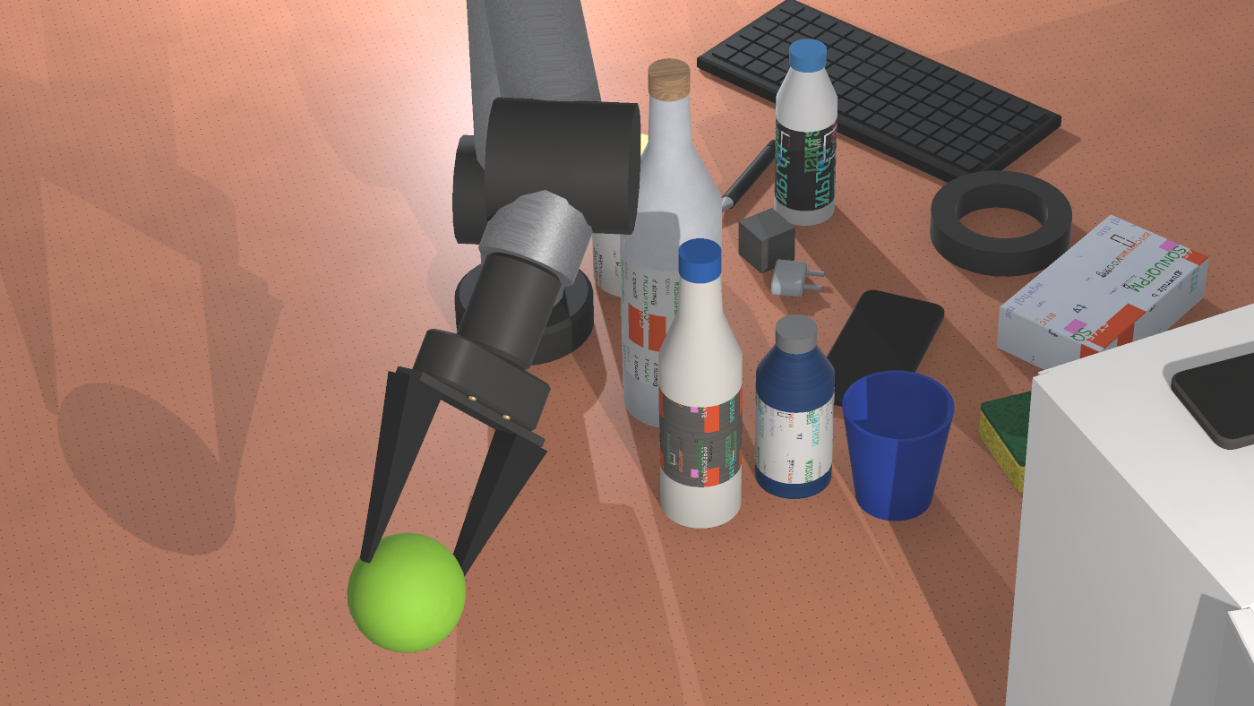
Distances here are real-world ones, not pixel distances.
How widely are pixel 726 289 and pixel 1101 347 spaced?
315 mm

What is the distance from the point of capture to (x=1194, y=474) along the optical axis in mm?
1789

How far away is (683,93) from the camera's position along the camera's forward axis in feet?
7.152

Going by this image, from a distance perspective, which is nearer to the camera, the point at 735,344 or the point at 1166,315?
the point at 735,344

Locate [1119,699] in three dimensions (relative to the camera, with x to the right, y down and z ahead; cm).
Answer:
(30.1, 21.2, 187.4)

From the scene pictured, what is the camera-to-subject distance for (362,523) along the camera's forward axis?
7.413ft

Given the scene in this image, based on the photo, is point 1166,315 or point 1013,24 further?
point 1013,24

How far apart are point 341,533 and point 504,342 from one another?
393mm

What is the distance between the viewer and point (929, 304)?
244.0cm

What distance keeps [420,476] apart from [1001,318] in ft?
1.545

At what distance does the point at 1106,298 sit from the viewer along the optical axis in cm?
238.8

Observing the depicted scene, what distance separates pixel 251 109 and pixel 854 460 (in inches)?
28.91

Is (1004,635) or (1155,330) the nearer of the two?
(1004,635)

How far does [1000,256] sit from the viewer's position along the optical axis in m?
2.468

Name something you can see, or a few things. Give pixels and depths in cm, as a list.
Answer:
- block (766,240): 247.1 cm
- marker (749,176): 257.6 cm

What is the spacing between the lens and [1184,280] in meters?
2.409

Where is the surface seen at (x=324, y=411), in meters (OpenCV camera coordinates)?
(-0.233, 0.045, 2.362)

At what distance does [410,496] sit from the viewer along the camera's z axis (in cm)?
228.2
